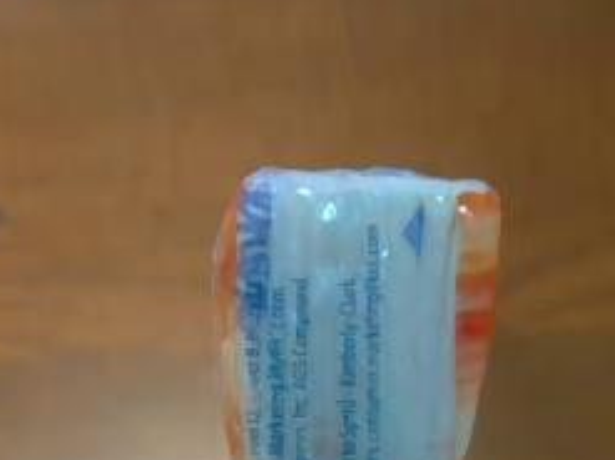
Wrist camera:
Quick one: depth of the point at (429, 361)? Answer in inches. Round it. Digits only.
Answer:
3
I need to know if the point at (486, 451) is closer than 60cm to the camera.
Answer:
Yep
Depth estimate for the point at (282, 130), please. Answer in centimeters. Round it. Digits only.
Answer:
43
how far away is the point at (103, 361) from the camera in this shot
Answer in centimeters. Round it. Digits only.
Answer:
43
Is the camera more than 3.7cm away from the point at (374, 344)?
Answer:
Yep
